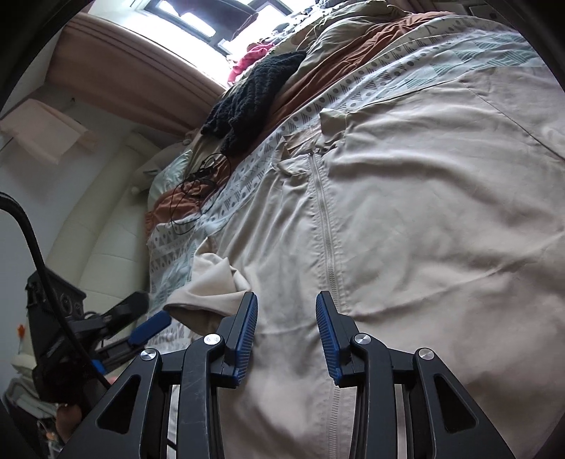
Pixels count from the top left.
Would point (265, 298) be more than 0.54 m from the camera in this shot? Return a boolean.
false

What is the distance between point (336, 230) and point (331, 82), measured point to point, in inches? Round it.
Point (331, 82) lies at a distance from point (336, 230) of about 20 in.

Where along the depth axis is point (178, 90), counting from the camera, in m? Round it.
Point (178, 90) is at a depth of 1.04 m.

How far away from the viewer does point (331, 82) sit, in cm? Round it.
Relative to the camera, point (331, 82) sits at a depth of 49 cm.

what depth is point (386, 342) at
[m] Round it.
The range from the camera to point (386, 342) is 0.15 m.

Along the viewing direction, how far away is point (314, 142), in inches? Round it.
The z-distance from the camera to point (314, 142) is 16 in.

